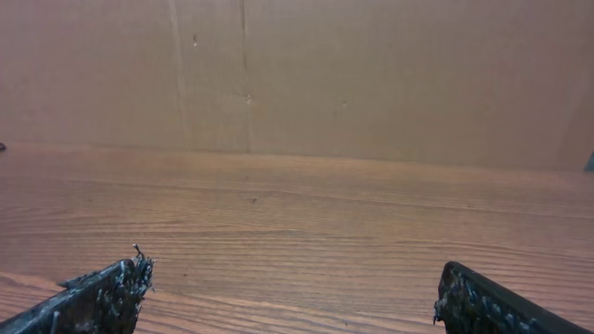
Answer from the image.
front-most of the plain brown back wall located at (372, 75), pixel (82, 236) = Pixel (82, 236).
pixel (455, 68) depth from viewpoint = 54 centimeters.
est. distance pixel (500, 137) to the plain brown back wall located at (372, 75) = 28 centimeters.
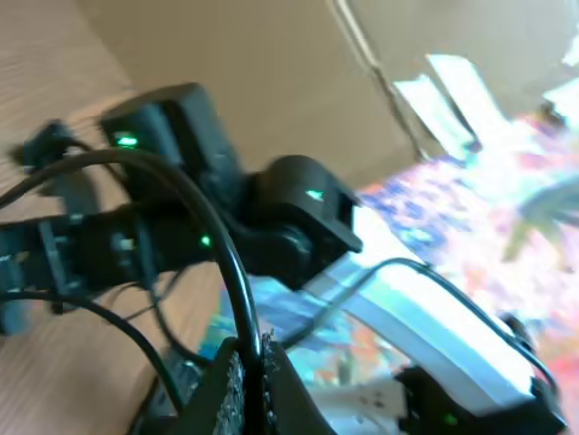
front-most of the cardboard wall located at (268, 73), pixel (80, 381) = Pixel (80, 381).
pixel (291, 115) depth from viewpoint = 81 centimeters.
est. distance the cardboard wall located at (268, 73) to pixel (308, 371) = 93 centimeters.
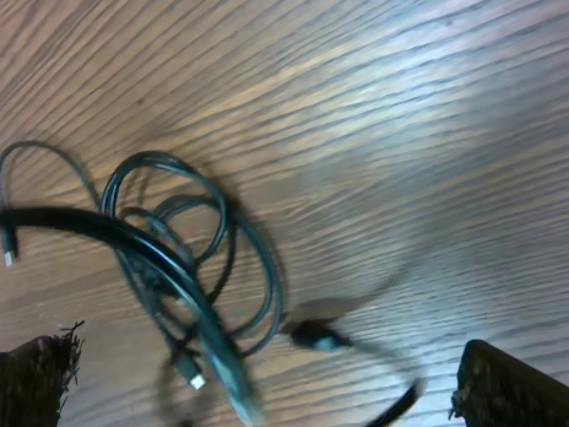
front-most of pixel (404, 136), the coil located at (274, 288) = Pixel (404, 136).
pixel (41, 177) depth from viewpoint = 30 centimeters.
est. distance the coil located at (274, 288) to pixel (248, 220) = 5 centimeters.
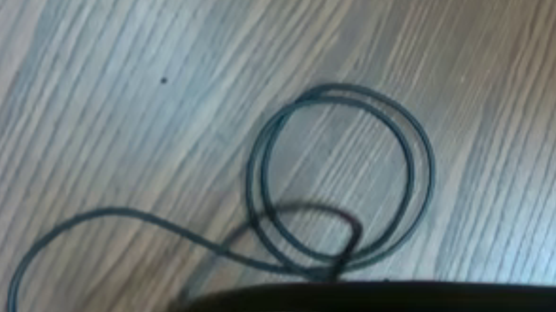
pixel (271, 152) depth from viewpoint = 38 centimeters.
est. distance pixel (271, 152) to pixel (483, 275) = 16 centimeters.
